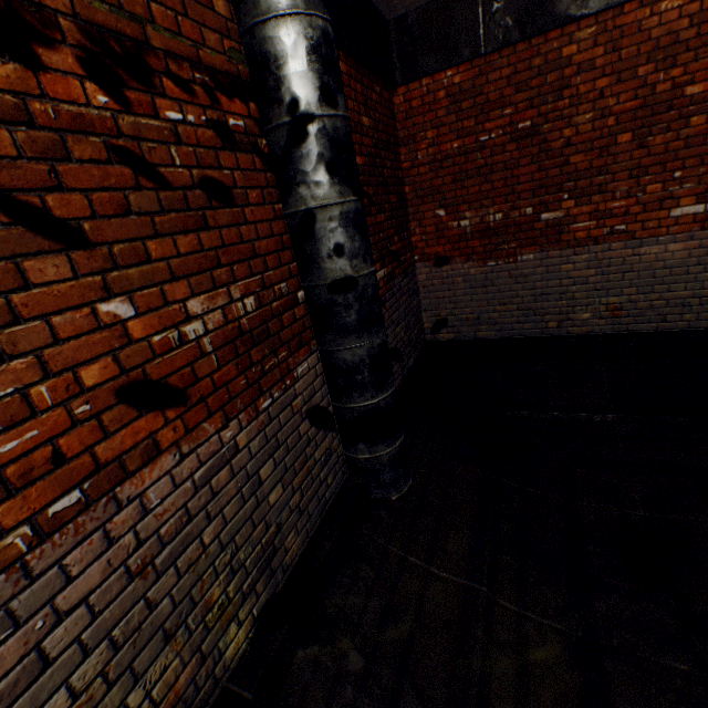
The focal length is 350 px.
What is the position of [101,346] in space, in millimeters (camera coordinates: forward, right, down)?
(1373, -980, -28)

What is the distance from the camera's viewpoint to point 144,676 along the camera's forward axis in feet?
4.89

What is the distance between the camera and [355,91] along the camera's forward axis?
3594 millimetres

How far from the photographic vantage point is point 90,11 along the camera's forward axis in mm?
1370

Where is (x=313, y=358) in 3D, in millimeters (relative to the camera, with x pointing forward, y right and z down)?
(2746, -313, 39)

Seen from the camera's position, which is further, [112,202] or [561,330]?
[561,330]

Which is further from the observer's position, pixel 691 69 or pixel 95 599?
pixel 691 69

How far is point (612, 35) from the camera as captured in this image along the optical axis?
3.71 m

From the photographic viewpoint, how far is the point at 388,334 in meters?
4.28

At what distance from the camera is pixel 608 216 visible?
4.32 metres

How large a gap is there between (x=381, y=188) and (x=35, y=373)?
12.7ft

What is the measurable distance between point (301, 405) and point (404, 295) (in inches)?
110

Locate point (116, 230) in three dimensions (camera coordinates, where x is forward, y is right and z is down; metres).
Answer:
(1.44, -0.96, -0.50)

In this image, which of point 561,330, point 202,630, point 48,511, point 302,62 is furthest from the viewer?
point 561,330

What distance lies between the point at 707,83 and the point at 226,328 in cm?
527

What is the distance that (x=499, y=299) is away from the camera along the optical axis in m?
5.19

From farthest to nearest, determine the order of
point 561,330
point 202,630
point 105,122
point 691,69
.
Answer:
point 561,330 → point 691,69 → point 202,630 → point 105,122

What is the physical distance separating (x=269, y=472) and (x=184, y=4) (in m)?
2.55

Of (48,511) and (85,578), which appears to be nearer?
(48,511)

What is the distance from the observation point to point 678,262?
4.23 metres

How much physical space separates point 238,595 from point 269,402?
1.09 m

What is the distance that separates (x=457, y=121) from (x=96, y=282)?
15.6 ft

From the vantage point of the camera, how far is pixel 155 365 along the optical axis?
1572mm
